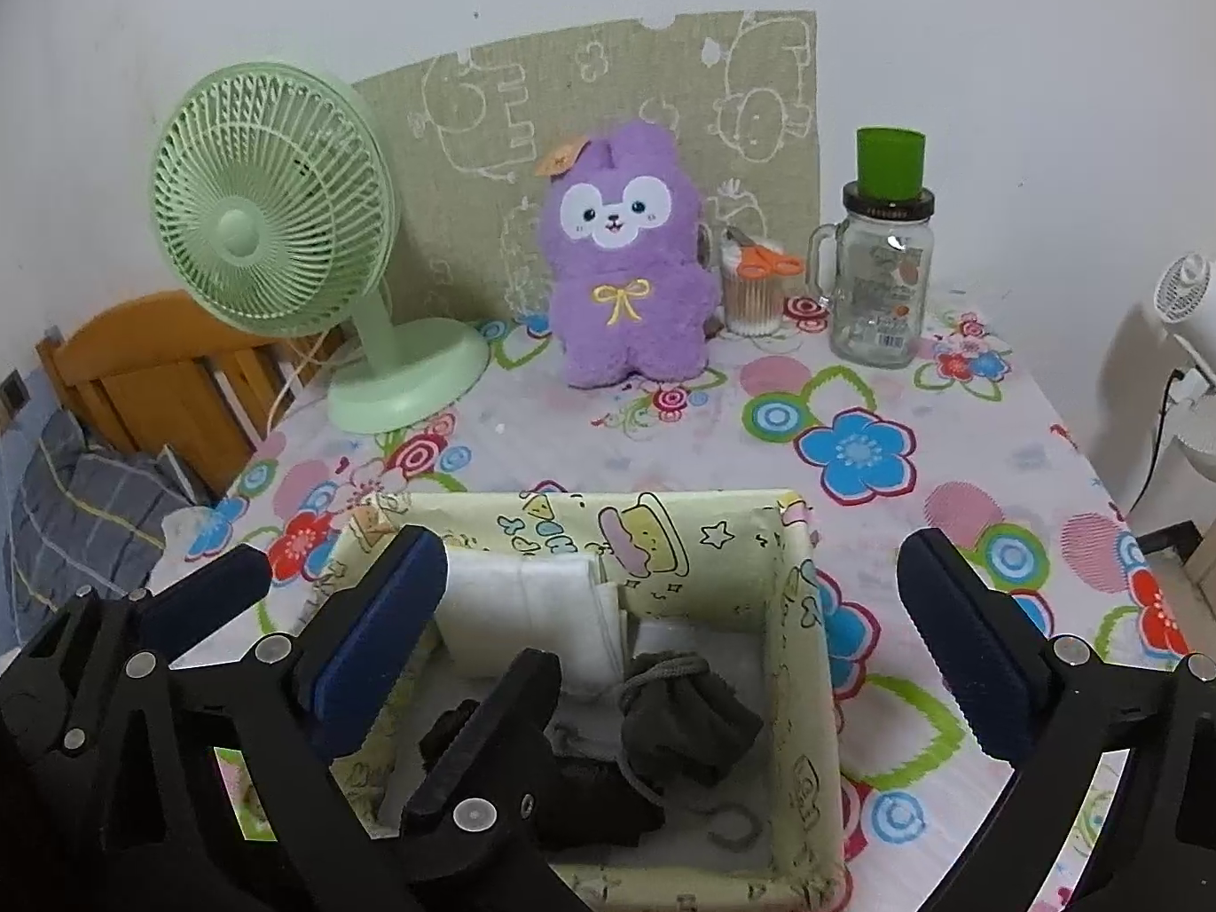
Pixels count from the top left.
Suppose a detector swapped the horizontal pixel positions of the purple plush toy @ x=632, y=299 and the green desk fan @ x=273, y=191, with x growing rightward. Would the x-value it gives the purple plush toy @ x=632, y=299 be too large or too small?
Too small
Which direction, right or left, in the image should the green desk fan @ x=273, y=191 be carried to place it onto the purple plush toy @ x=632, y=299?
Right
